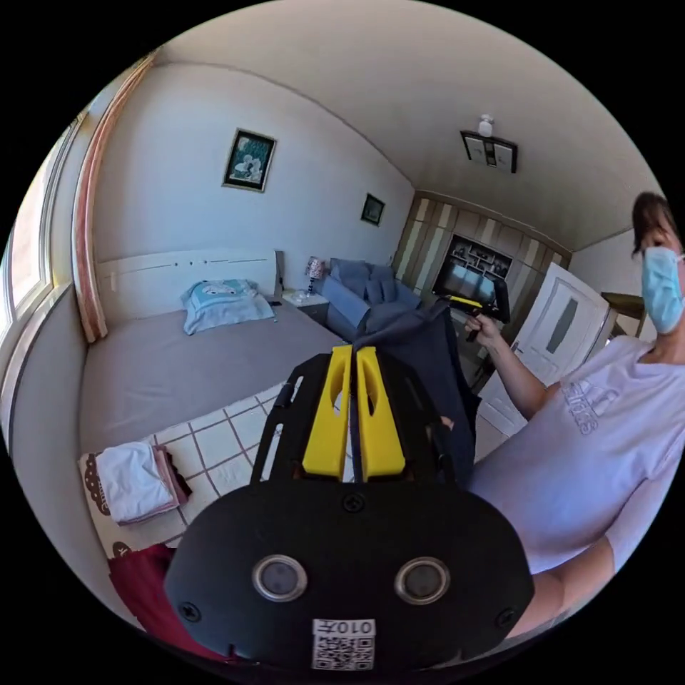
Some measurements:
<question>What is the depth value of pixel x=471, y=241? Report lengths in feet. Number only.</question>
<answer>10.0</answer>
<question>what is distance of pixel x=390, y=467 to the camera
Report lengths in feet. Number only.</question>
<answer>0.2</answer>
<question>Which has the larger depth value, pixel x=388, y=198 or pixel x=178, y=292?</question>
<answer>pixel x=388, y=198</answer>
<question>Quick one: depth of pixel x=374, y=188? Report lengths in feet. Number only.</question>
<answer>8.2</answer>
<question>Can you tell how far pixel x=479, y=232 is from the camera? Report lengths in feet. Number only.</question>
<answer>9.5</answer>
<question>How far from the camera would you say pixel x=515, y=279 is? Report lengths in feet. Number only.</question>
<answer>9.0</answer>
<question>If you measured straight from pixel x=479, y=232 to pixel x=390, y=467 with a ruler, what would you get? Report lengths in feet. Number only.</question>
<answer>14.4</answer>
